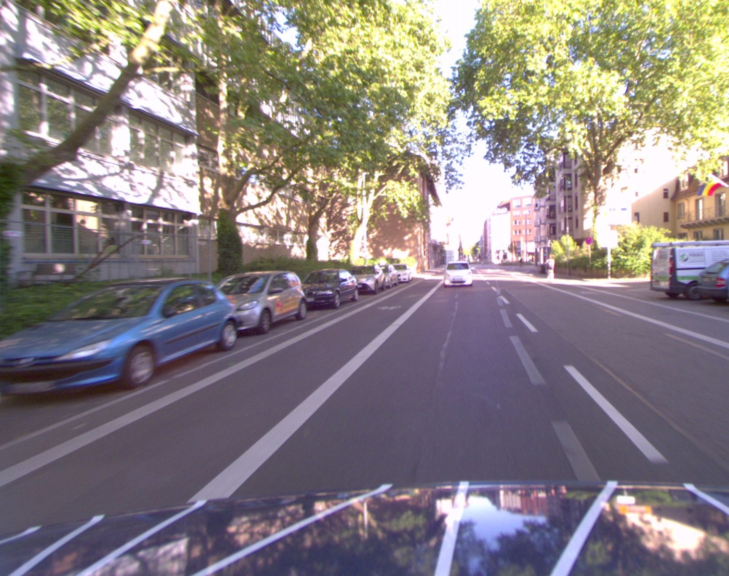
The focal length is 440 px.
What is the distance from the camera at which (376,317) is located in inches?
546

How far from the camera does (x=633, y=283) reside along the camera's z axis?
76.8 ft

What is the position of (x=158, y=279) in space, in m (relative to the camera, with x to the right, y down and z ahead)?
(-7.12, -0.38, 18.14)

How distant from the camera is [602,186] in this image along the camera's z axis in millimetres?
30449

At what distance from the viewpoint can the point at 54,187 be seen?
1624cm

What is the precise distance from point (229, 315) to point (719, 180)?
3637 cm

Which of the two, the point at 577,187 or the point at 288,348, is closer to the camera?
the point at 288,348

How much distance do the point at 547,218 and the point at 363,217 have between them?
3850 centimetres

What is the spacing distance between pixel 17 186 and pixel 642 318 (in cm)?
1477

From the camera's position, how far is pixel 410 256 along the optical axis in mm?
43862

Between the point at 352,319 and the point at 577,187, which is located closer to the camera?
the point at 352,319

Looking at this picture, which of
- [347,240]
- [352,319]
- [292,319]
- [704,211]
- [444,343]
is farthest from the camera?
[347,240]

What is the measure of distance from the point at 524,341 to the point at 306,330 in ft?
19.5

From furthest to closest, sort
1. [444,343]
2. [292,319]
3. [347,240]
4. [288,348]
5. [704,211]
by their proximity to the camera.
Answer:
[347,240] → [704,211] → [292,319] → [288,348] → [444,343]

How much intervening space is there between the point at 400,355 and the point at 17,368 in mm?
4947

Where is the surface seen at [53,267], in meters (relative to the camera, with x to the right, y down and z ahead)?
(-9.54, -0.76, 16.71)

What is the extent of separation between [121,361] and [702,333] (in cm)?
1026

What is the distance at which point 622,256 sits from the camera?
25.8 metres

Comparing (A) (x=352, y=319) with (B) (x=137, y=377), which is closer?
(B) (x=137, y=377)

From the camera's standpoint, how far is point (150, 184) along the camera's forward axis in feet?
68.1

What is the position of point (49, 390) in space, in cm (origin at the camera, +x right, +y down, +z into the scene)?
(-357, 119, 629)

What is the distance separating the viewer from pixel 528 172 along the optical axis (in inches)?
1717

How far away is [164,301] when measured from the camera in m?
7.75
